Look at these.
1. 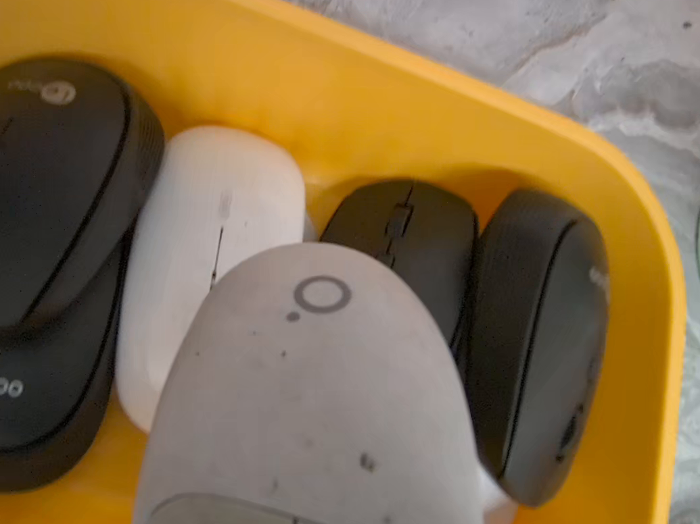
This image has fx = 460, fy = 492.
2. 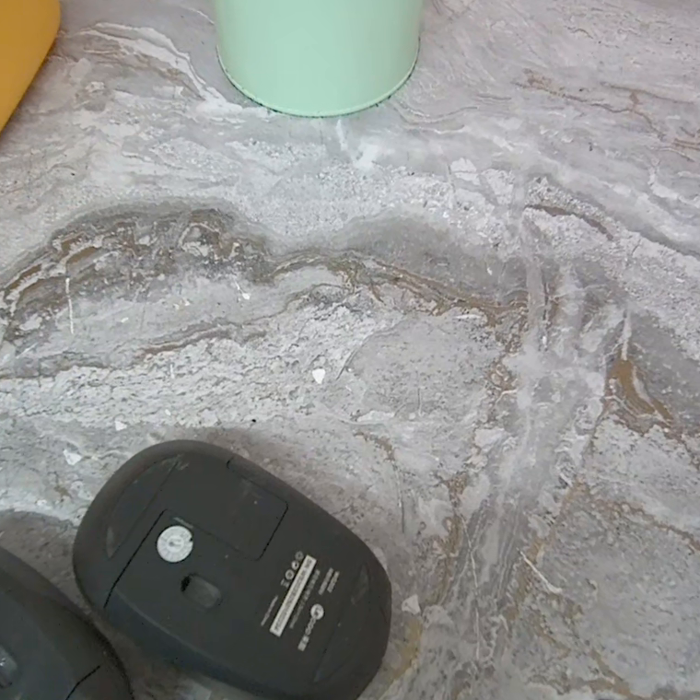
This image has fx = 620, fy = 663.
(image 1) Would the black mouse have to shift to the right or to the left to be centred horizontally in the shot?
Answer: left
